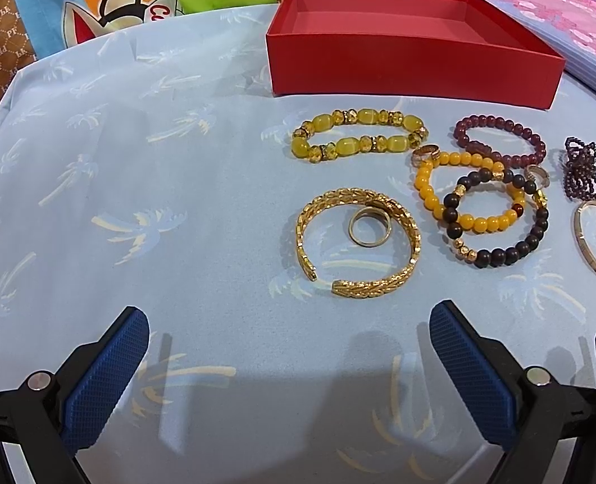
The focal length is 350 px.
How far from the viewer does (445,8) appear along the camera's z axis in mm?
353

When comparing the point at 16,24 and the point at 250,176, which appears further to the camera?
the point at 16,24

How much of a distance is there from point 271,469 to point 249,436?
0.049 ft

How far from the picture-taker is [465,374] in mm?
86

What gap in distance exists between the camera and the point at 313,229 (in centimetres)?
16.8

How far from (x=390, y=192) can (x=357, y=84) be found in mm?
103

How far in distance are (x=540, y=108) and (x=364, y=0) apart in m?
0.27

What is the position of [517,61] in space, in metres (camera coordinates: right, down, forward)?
(0.168, -0.130, 0.196)

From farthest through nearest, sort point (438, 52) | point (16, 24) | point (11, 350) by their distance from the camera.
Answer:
point (16, 24), point (438, 52), point (11, 350)

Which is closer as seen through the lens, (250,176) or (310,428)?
(310,428)

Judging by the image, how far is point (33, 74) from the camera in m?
0.32

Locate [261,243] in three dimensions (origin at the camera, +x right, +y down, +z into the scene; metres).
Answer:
(-0.017, 0.001, 0.164)

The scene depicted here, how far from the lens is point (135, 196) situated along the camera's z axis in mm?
190

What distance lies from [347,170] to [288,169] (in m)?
0.03

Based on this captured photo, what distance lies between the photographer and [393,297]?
14.2 centimetres

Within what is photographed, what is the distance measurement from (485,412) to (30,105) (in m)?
0.47

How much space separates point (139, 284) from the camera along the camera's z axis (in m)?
0.15

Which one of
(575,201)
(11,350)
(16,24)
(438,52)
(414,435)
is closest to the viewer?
(414,435)

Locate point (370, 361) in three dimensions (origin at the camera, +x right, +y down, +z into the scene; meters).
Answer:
(0.028, 0.047, 0.126)

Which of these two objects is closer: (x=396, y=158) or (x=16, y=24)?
(x=396, y=158)

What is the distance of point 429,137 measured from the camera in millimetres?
205

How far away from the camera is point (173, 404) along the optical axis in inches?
4.66

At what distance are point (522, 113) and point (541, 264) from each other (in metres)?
0.15
